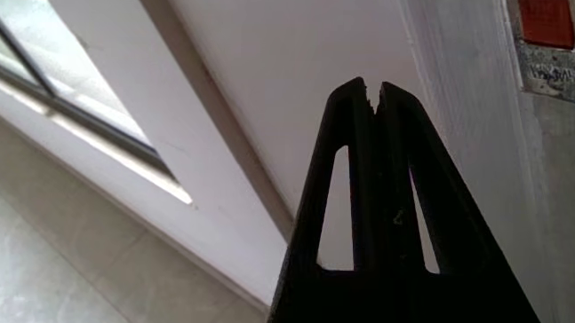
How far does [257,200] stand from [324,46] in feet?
1.757

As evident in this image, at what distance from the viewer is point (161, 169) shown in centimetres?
169.9

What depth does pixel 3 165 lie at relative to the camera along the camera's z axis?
3209 mm

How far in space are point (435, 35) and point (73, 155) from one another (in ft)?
8.230

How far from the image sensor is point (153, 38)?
2.960 feet

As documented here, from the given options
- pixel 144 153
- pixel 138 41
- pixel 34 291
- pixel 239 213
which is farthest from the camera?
pixel 34 291

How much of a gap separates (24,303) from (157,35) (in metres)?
1.846

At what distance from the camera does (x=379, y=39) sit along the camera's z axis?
1.833ft

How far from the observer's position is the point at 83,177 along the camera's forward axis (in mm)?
2797

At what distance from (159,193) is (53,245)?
1.058 metres

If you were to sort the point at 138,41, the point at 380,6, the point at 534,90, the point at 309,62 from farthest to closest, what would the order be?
the point at 138,41 → the point at 309,62 → the point at 380,6 → the point at 534,90

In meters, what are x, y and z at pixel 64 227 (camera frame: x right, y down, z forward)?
(-0.949, 0.278, 2.607)

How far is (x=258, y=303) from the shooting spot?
1.835 meters

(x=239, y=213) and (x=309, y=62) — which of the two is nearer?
(x=309, y=62)

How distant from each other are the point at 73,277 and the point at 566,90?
2434 millimetres

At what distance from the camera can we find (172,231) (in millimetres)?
2052

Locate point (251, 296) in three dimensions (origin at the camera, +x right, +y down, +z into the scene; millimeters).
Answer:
(-105, 413, 1851)

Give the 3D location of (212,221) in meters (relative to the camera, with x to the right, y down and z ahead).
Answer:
(-0.185, 0.150, 1.527)

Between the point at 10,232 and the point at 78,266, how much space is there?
1.865 feet

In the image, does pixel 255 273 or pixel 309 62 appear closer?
pixel 309 62

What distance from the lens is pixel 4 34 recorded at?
2055 mm

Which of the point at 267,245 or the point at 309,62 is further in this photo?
the point at 267,245

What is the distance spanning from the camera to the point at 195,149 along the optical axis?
1.161 m
